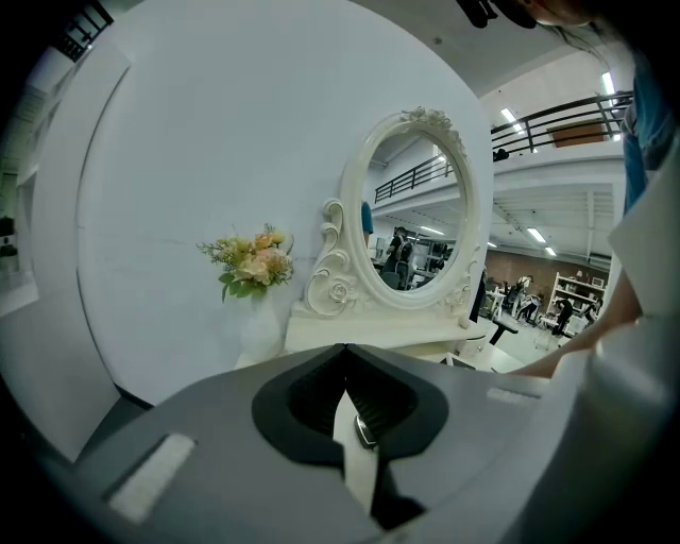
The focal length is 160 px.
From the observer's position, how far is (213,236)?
0.359 meters

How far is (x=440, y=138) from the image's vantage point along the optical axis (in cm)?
42.6

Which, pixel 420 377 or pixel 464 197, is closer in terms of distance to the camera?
pixel 420 377

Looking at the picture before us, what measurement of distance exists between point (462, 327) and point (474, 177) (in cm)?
57.5

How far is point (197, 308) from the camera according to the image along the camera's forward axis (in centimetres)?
38.2

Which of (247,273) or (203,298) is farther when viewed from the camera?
(203,298)

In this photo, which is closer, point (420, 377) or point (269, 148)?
point (420, 377)

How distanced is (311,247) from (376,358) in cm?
37.9

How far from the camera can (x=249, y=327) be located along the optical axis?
0.324 m

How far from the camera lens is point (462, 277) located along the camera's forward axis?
0.544 meters

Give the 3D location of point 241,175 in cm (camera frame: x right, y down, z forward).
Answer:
(-26.4, -24.5, 34.8)

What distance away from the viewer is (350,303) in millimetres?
457

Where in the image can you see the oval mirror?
(415, 218)

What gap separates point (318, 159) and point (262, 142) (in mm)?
161

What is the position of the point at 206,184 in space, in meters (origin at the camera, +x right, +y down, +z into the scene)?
(-0.366, -0.229, 0.328)

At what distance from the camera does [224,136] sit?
0.309 meters

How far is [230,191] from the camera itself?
13.76 inches

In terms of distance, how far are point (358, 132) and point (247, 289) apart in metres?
0.501
